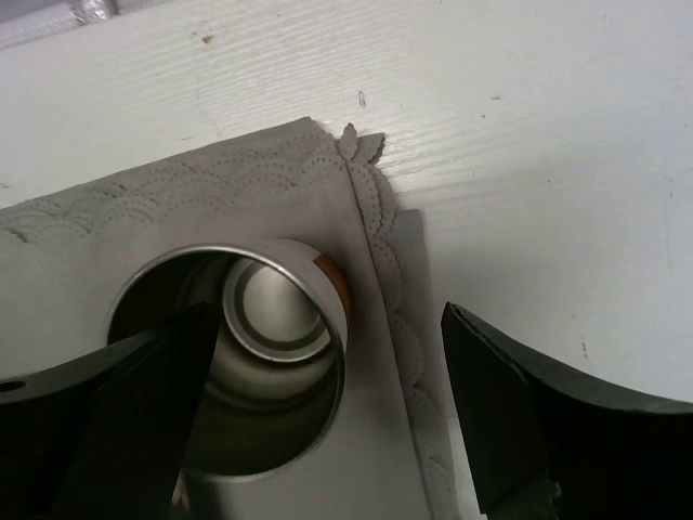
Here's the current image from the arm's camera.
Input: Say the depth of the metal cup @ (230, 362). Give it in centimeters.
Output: ~19.0 cm
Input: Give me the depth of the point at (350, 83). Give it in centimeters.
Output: ~20.2 cm
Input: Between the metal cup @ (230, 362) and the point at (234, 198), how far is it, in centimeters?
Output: ~7.7 cm
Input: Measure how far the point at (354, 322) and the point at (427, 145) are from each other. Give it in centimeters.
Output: ~9.1 cm
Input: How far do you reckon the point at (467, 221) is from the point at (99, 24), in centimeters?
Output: ~20.7 cm
